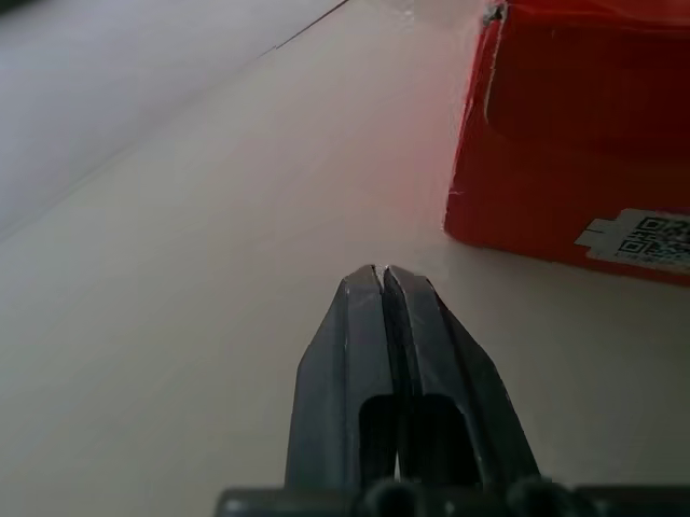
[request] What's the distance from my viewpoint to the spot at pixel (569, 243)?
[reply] 4.8 in
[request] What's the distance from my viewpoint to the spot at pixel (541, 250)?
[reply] 5.0 in
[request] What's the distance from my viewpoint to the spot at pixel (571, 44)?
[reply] 3.1 in
